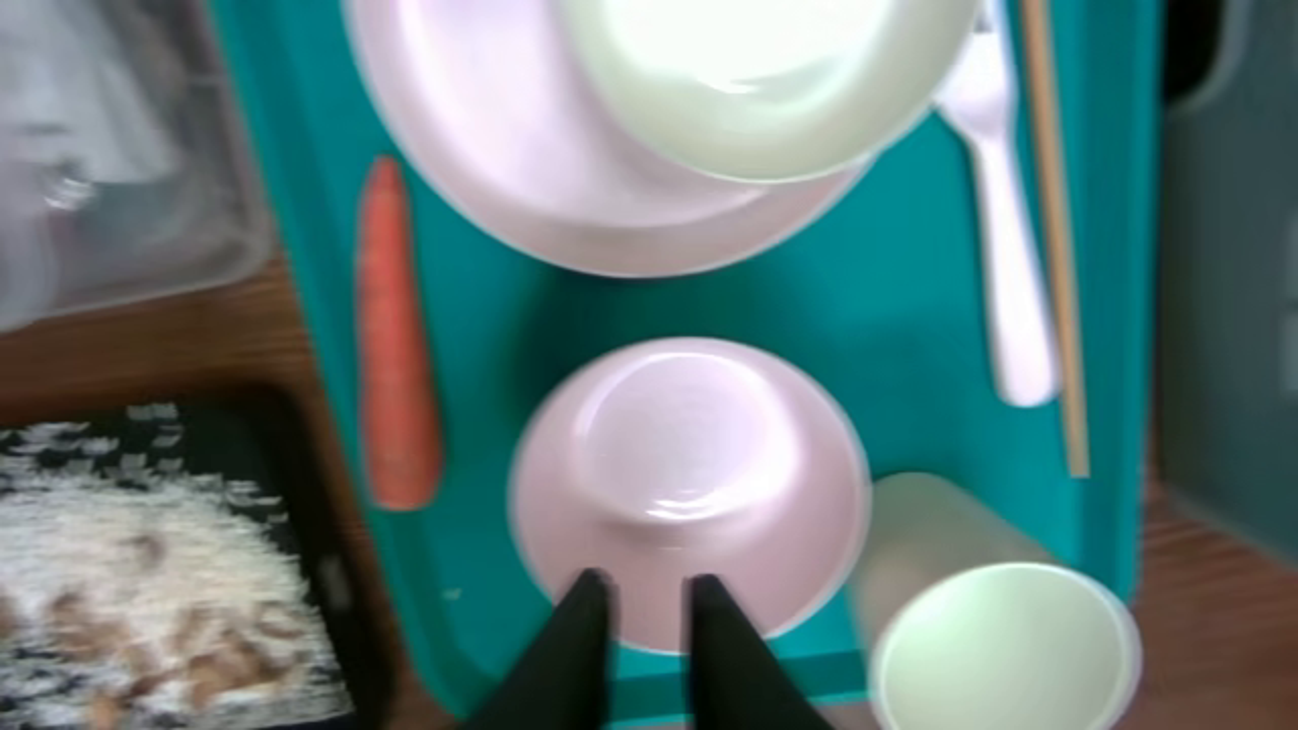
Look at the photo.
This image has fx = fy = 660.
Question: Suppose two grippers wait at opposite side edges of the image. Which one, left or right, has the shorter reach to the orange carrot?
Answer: left

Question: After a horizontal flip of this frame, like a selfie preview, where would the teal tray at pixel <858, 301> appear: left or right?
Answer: left

